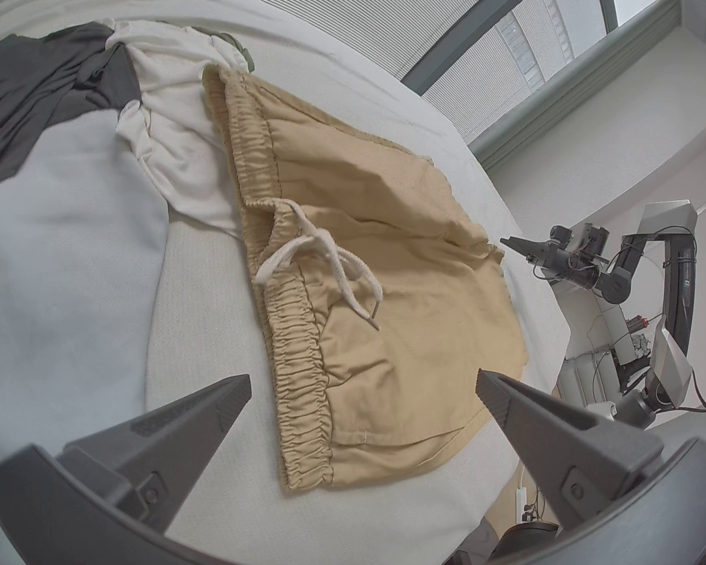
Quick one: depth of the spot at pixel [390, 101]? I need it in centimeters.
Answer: It's 56.8 centimeters away.
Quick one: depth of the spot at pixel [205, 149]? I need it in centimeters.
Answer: It's 15.1 centimeters away.
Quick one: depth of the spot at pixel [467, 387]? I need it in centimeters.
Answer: It's 24.4 centimeters away.
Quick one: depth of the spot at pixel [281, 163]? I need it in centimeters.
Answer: It's 15.8 centimeters away.
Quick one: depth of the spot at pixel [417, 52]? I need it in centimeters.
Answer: It's 93.6 centimeters away.
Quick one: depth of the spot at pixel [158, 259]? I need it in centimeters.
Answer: It's 12.1 centimeters away.
